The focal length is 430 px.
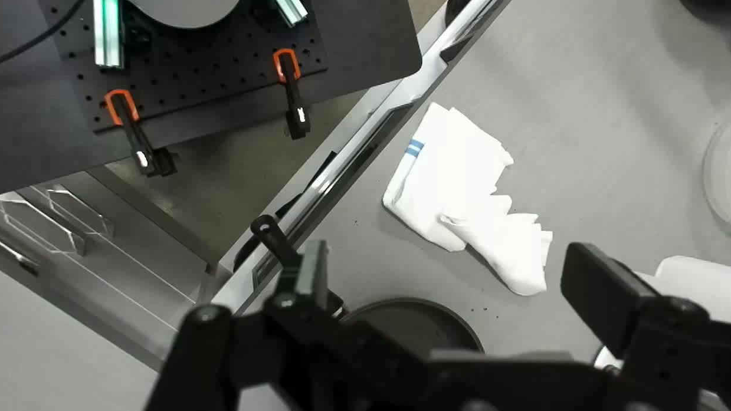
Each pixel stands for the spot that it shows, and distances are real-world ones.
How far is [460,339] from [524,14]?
0.533 metres

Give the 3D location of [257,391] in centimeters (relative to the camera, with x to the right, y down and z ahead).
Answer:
(-16.3, 28.2, 65.1)

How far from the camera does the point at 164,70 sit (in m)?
0.526

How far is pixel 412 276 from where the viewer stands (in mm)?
690

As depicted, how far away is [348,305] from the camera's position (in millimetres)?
680

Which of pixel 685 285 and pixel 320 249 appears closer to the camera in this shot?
pixel 320 249

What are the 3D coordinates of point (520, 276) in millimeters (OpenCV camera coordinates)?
(259, 119, 724)

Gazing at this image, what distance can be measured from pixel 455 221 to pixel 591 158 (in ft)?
0.912

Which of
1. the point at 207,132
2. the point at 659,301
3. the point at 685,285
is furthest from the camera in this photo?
the point at 685,285

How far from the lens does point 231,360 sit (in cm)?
9.8

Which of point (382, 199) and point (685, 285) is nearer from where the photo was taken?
point (382, 199)

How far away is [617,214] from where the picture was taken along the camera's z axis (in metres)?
0.773

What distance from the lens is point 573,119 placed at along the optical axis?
0.726m

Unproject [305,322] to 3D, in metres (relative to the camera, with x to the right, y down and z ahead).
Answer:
(-0.015, 0.029, 0.105)

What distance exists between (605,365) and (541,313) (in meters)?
0.171

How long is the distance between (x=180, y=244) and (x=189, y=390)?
1.523 m

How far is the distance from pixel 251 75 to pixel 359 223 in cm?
26.1

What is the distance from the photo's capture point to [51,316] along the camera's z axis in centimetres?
64.2

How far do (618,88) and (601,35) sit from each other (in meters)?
0.094

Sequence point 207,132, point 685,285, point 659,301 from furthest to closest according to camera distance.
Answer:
point 685,285, point 207,132, point 659,301

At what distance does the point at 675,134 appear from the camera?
0.784 meters

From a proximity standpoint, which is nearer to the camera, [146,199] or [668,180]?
[668,180]

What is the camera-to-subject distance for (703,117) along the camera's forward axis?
79.5cm
